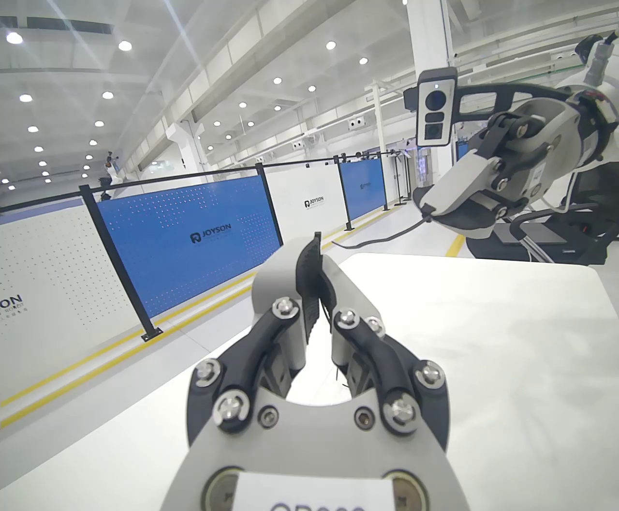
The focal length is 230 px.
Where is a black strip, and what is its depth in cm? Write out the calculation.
Pixel: (87, 194)
Endpoints: (79, 187), (153, 337)
Size in the image = sqrt((153 - 79)^2 + (337 - 187)^2) = 167 px
Actual size: about 119.1 cm
Depth = focal length * actual size / size in the image = 230 * 119.1 / 167 = 164.0 cm
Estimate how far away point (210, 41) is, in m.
3.494
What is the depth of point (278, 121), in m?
5.479
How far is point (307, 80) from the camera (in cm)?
449.5
